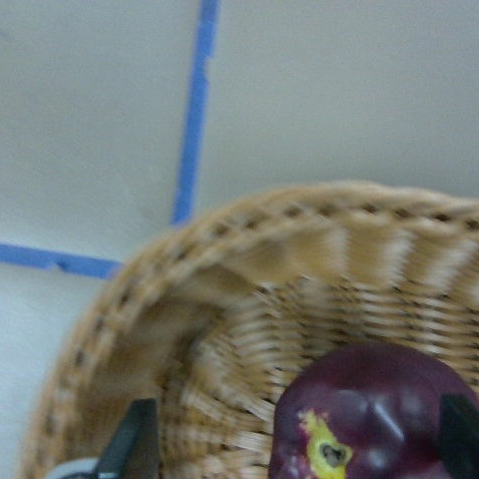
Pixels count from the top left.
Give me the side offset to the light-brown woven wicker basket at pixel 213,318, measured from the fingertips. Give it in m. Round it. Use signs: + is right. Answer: -0.03
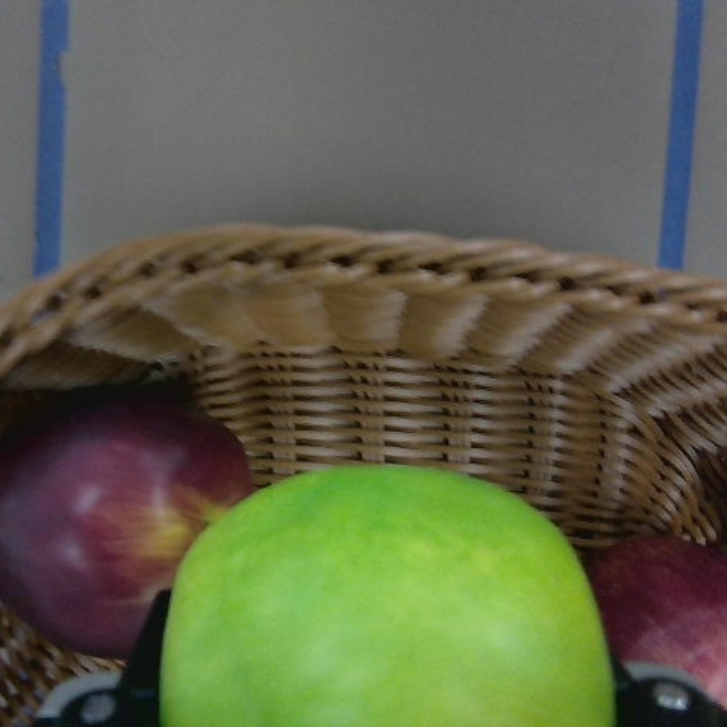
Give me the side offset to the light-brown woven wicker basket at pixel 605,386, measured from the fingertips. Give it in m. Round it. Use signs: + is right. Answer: +0.10
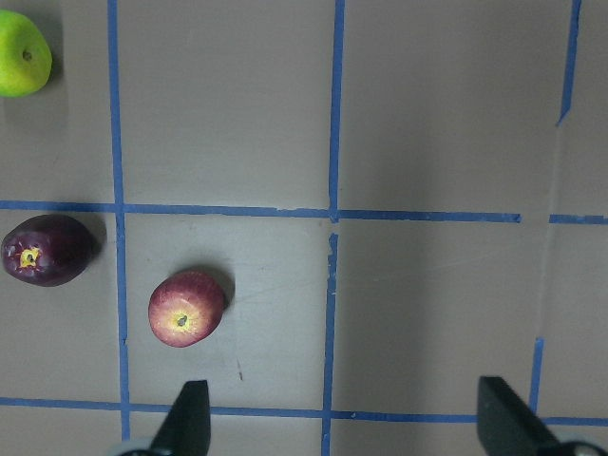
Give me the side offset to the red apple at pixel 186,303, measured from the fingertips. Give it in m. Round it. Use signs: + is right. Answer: -0.14
